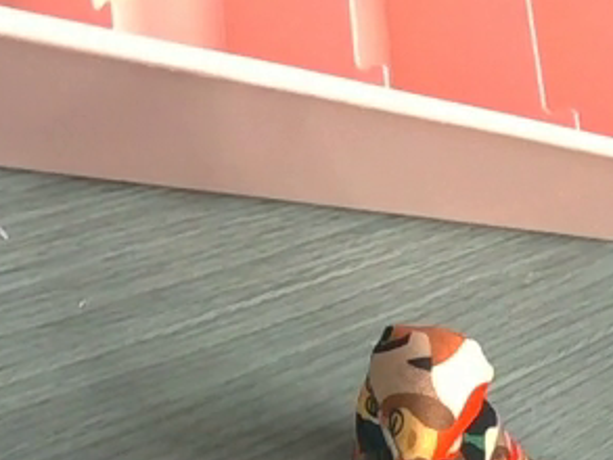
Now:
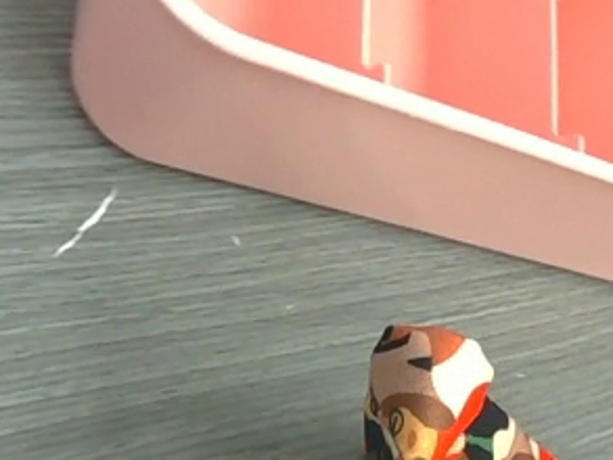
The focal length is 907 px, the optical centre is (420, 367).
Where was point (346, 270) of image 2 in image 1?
[149, 251]
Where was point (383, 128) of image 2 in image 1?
[126, 83]
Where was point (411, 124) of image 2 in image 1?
[154, 75]
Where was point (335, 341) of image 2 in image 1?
[145, 336]
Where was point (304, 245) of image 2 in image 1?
[92, 228]
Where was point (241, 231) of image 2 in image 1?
[8, 220]
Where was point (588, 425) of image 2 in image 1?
hidden
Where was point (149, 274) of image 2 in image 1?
out of view
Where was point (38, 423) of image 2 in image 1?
out of view
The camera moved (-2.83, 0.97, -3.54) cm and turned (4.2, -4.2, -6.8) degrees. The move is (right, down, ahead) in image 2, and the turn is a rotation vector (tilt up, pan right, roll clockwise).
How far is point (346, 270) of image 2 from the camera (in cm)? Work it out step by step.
Match in image 1: (149, 251)
Lens distortion: small
With the camera's turn undone = (149, 251) rotated by (-4.2, 4.2, 6.8) degrees = (233, 293)
Parallax in x = 233 − 346 = -113 px
Pixels from centre = 233 − 420 = -187 px
Depth = (focal length × move right − pixels from centre × move ahead) ÷ parallax = (907 × (-2.83) − (-187) × (-3.54)) ÷ (-113) = (-2566.81 − 661.98) ÷ (-113) = -3228.79 ÷ (-113) = 28.6 cm
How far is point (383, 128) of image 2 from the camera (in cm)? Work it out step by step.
Match in image 1: (126, 83)
Lens distortion: small
With the camera's turn undone = (126, 83) rotated by (-4.2, 4.2, 6.8) degrees = (233, 132)
Parallax in x = 233 − 383 = -150 px
Pixels from centre = 233 − 420 = -187 px
Depth = (focal length × move right − pixels from centre × move ahead) ÷ parallax = (907 × (-2.83) − (-187) × (-3.54)) ÷ (-150) = (-2566.81 − 661.98) ÷ (-150) = -3228.79 ÷ (-150) = 21.5 cm
